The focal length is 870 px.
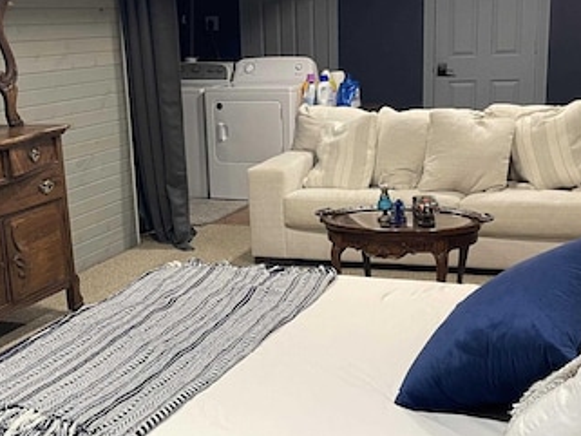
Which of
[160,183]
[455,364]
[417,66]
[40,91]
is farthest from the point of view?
[417,66]

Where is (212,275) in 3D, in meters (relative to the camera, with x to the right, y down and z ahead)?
(-0.25, 0.19, 2.75)

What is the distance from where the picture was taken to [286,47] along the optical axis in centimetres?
759

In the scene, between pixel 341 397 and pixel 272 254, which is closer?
pixel 341 397

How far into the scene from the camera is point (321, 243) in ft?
16.0

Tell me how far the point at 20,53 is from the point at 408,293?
9.54ft

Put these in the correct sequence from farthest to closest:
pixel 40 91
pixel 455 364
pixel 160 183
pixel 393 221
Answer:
pixel 160 183, pixel 40 91, pixel 393 221, pixel 455 364

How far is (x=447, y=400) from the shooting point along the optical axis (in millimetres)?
1768

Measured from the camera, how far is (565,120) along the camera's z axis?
4735mm

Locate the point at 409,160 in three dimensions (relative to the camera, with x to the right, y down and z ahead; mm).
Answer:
(668, -325, 4968)

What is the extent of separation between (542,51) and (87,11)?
11.5ft

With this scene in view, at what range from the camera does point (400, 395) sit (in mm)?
1815

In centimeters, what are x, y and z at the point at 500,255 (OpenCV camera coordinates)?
(109, 20, 464)

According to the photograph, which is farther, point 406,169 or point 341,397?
point 406,169

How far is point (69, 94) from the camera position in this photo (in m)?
4.94

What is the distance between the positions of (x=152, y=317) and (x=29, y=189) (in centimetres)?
173

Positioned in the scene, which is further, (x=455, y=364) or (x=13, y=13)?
(x=13, y=13)

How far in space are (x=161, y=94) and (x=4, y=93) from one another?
1.55m

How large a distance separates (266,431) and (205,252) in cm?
373

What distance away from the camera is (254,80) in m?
6.70

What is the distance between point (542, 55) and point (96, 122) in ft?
11.5

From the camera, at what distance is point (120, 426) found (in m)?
1.73

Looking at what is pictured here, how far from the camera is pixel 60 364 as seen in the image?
2.06 metres
